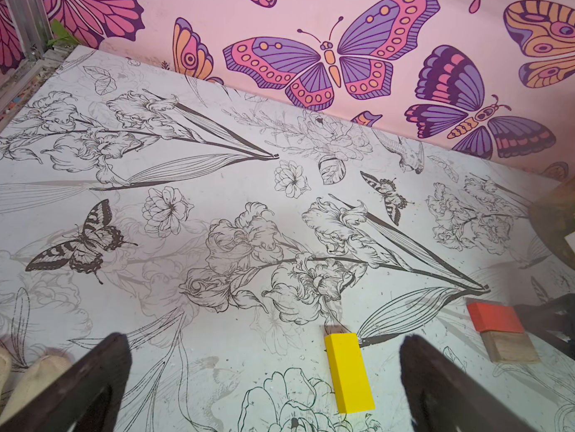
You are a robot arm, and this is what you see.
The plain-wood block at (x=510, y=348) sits 389 mm from the gripper's fingertips.
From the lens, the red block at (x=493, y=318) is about 345 mm away.
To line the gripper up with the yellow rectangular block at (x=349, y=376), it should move 79 mm right and 176 mm down.
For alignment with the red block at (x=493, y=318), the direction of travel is right.
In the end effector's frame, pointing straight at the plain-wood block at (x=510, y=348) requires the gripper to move down.
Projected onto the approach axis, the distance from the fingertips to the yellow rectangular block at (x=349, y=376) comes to 100 mm.
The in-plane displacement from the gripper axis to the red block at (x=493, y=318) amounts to 282 mm right and 198 mm down.
